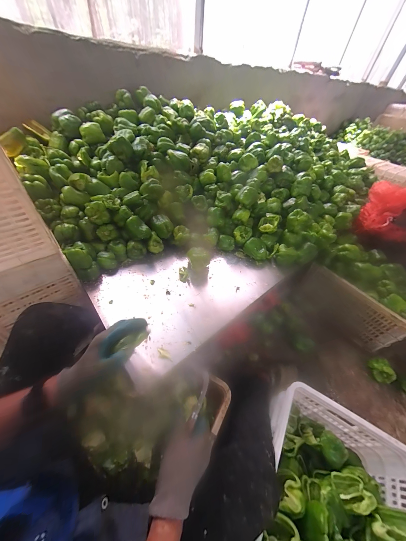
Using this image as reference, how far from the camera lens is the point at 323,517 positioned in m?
0.448

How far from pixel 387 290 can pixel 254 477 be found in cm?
101.1

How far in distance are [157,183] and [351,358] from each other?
133.2cm

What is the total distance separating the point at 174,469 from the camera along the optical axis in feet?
1.055

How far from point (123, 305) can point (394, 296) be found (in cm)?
119.4

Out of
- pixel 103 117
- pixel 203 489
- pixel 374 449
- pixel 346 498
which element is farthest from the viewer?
pixel 103 117

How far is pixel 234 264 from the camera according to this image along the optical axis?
0.838 m

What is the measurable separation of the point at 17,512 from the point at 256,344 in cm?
92.5

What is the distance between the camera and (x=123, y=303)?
25.72 inches

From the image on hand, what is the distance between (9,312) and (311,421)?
109.3 cm

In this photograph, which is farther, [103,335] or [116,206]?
[116,206]

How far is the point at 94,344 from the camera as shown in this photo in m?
0.374

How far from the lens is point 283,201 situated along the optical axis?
965 millimetres

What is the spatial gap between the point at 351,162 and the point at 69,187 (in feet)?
6.403

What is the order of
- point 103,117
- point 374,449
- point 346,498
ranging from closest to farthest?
point 346,498
point 374,449
point 103,117

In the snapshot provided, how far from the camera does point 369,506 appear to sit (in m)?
0.489

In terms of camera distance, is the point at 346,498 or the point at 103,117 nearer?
the point at 346,498

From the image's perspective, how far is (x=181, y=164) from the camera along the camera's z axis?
87.2 centimetres

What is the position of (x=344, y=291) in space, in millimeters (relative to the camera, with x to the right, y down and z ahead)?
(697, 105, 920)

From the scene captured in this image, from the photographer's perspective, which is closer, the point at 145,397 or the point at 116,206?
the point at 145,397

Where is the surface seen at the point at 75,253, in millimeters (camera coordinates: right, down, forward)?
(-432, -59, 632)

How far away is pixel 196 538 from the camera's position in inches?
12.95

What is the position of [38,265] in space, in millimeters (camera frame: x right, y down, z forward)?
(-526, -17, 597)
